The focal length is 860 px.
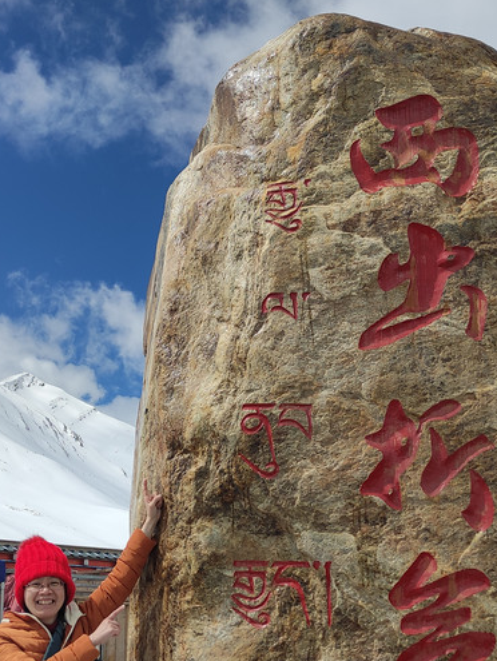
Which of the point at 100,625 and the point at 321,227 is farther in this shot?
the point at 321,227

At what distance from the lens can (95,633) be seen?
3.22 metres

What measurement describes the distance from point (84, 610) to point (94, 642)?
0.48 meters

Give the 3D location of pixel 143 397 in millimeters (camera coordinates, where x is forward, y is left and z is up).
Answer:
(4663, 576, -367)

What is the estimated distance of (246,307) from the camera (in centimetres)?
391

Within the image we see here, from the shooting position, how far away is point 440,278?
155 inches

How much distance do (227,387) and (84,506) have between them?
175ft

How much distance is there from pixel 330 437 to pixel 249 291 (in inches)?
30.1

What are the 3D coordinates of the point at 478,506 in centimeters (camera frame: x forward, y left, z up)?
(362, -95, -74)

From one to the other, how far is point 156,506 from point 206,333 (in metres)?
0.82

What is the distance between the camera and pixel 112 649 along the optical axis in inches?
566

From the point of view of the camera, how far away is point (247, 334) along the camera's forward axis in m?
3.86

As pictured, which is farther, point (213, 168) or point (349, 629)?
point (213, 168)

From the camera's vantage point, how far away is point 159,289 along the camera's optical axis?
14.5ft

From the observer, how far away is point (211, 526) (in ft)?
11.8

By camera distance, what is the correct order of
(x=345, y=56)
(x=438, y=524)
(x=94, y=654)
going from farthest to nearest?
1. (x=345, y=56)
2. (x=438, y=524)
3. (x=94, y=654)

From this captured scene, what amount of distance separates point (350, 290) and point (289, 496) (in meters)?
0.96

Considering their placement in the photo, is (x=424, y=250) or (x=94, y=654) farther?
(x=424, y=250)

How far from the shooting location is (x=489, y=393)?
375 cm

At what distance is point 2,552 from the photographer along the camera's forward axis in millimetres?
14361

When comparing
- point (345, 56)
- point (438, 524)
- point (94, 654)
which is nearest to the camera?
point (94, 654)

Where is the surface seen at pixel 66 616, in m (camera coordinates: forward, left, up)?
(3.32, 0.73, -1.14)

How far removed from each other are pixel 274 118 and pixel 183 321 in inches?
44.6
